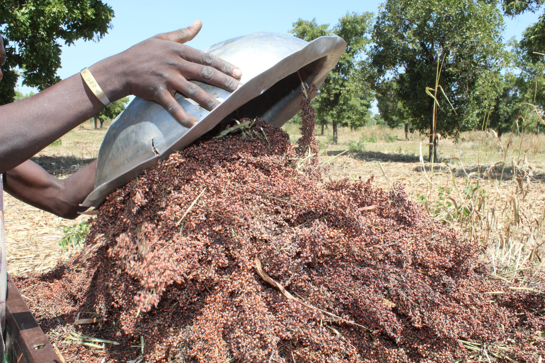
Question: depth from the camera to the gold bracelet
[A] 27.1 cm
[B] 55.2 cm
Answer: [B]

